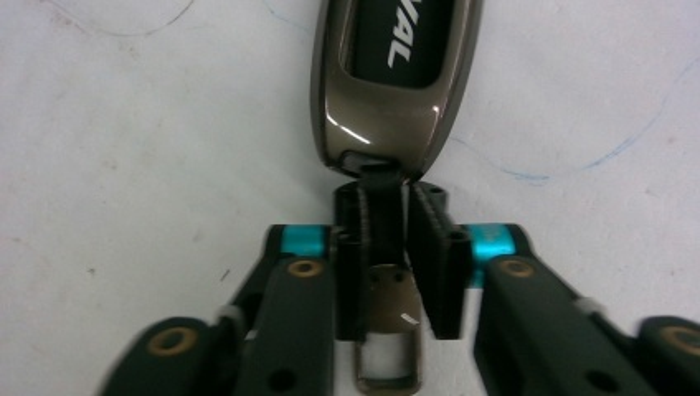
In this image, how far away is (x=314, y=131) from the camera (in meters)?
0.083

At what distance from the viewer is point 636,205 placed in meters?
0.105

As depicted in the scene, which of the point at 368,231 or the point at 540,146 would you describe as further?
the point at 540,146

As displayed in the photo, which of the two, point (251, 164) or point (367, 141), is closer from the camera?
point (367, 141)

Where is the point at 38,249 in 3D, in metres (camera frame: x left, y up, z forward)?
(0.100, -0.017, 0.115)

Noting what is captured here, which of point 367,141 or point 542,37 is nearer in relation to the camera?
point 367,141

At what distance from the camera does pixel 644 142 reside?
0.103 m

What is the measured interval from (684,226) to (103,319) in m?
0.181

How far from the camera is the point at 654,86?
0.102 metres

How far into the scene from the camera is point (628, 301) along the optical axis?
0.349 ft

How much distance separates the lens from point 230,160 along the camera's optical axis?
11.0cm

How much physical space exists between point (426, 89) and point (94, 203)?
0.350 ft

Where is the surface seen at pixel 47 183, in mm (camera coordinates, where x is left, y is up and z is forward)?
(96, 4, 113)

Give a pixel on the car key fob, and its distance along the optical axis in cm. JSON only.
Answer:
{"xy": [393, 75], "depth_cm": 8.0}

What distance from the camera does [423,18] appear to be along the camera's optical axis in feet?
0.260

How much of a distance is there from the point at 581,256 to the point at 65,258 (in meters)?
0.161

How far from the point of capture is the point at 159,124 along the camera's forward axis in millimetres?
110

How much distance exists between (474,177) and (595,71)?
0.045 meters
